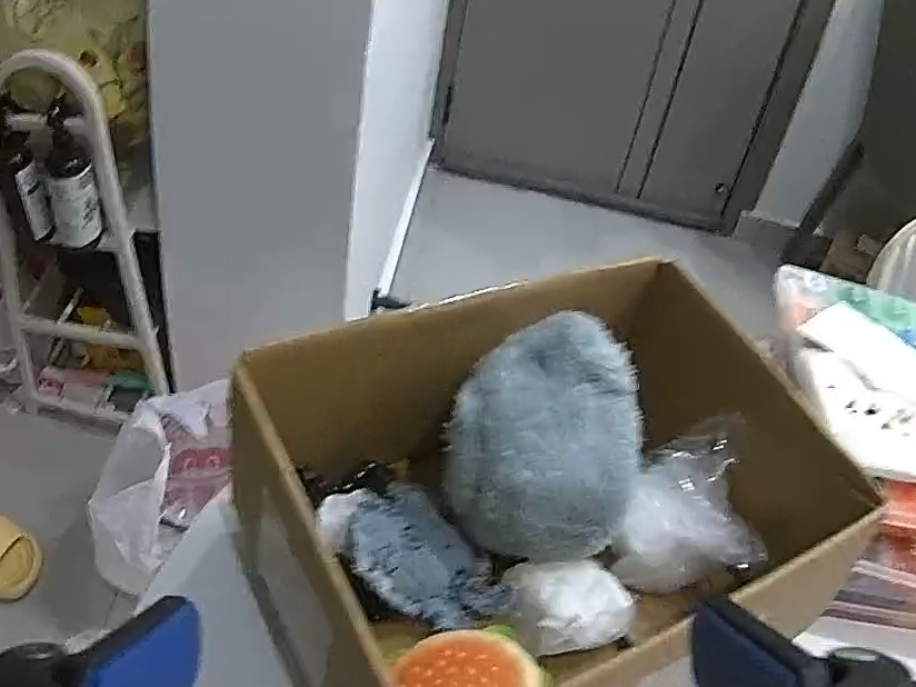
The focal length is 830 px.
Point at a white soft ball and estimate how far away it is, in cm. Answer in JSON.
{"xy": [569, 604], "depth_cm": 30.9}
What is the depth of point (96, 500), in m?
0.881
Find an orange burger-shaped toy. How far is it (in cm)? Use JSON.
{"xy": [463, 680], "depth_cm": 27.2}
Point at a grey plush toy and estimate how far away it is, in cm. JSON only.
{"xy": [545, 436], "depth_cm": 30.1}
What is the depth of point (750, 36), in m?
1.569
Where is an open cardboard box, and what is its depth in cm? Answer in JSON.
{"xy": [772, 386], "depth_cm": 32.6}
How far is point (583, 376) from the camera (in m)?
0.307
